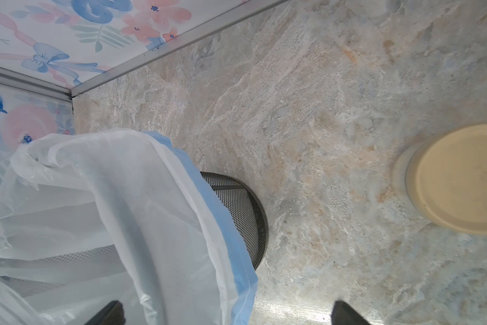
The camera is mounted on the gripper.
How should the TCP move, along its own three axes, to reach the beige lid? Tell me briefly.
About 0.194 meters right, 0.020 meters up and 0.095 meters forward.

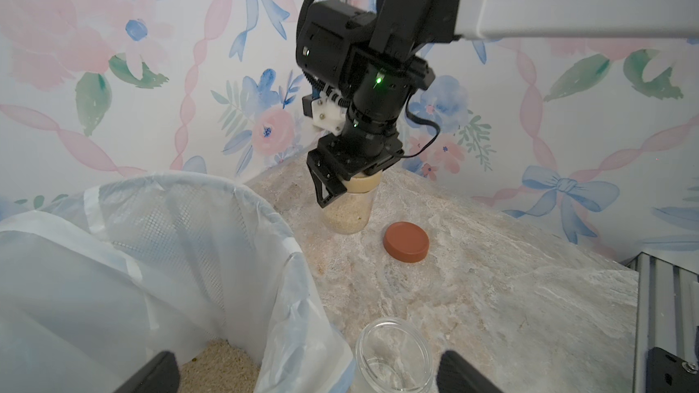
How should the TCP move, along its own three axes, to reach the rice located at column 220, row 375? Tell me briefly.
About 0.113 meters left, 0.254 meters down and 0.160 meters forward.

